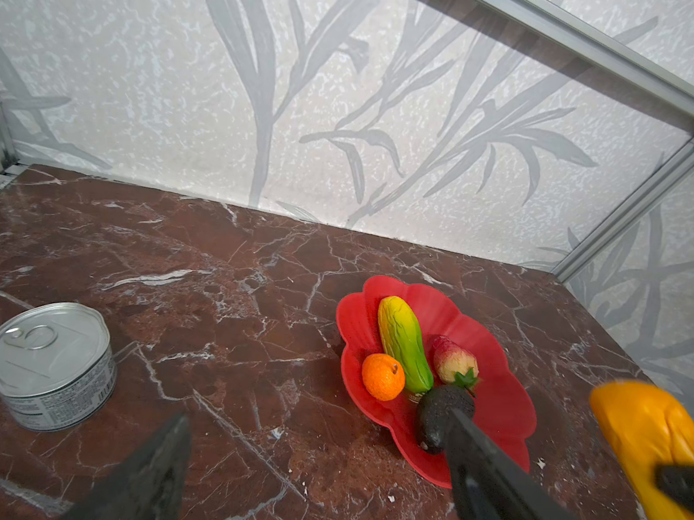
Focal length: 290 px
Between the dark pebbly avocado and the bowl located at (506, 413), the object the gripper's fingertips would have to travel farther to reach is the bowl.
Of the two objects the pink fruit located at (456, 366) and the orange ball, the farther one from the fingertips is the pink fruit.
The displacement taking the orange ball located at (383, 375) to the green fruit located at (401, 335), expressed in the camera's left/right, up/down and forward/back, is 31 mm to the right, 32 mm up and 42 mm forward.
